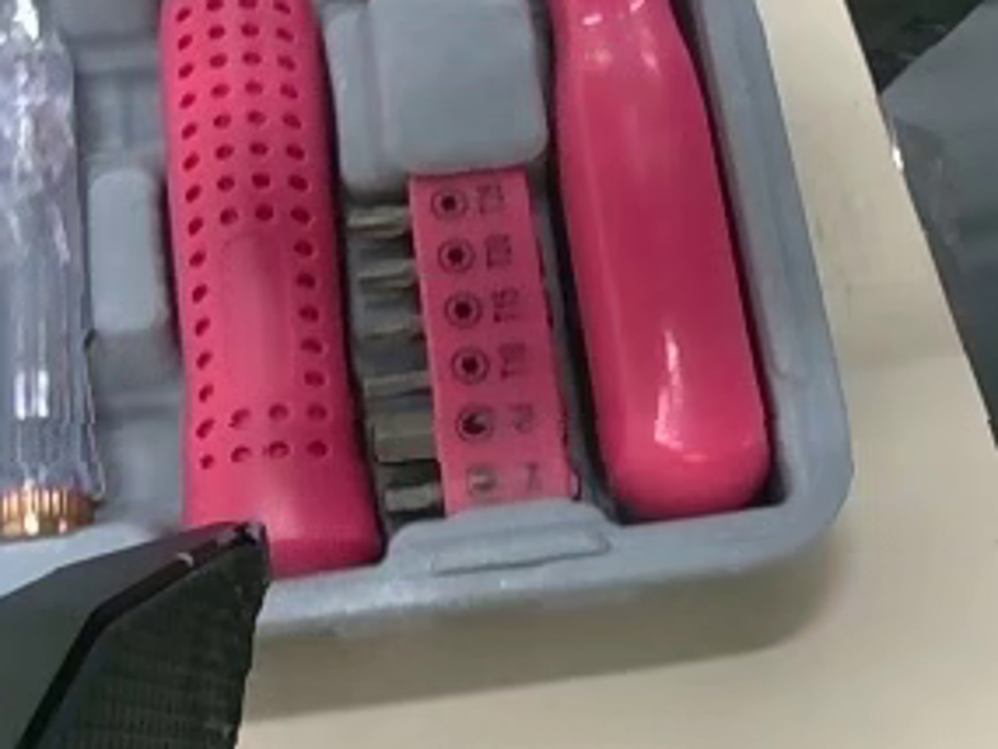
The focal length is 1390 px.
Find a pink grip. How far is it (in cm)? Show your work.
Pixel: (271, 449)
Edges: (171, 242), (335, 222)
Size in the image = sqrt((335 - 171)^2 + (242 - 222)^2) = 165 px
Physical size: about 2.1 cm
Depth = focal length * physical size / size in the image = 1390 * 2.1 / 165 = 17.7 cm
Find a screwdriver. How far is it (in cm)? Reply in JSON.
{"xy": [33, 302], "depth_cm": 17.0}
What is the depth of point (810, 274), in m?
0.179
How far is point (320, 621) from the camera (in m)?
0.157
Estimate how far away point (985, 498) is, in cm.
17.8
